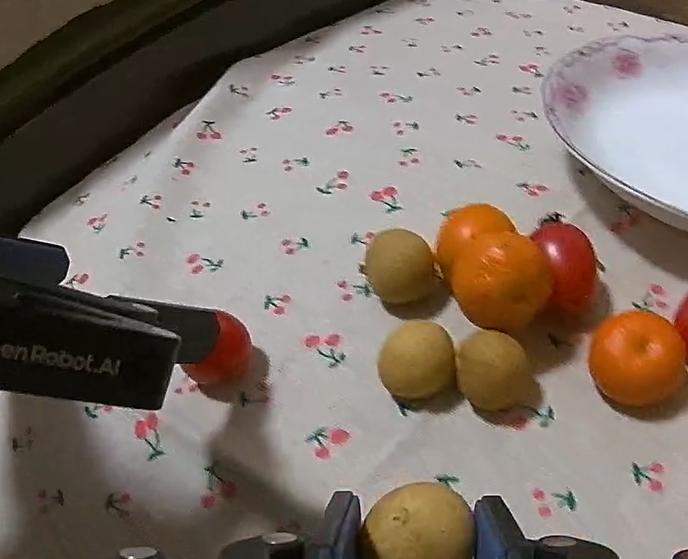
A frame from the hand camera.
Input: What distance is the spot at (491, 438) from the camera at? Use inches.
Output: roughly 8.2 in
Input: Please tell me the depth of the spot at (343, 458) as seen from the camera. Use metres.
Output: roughly 0.213 m
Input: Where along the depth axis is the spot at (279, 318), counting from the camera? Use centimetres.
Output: roughly 26.5 cm
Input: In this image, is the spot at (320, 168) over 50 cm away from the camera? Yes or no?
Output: no
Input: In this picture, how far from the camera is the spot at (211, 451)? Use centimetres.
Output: roughly 22.3 cm
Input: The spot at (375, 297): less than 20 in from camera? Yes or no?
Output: yes
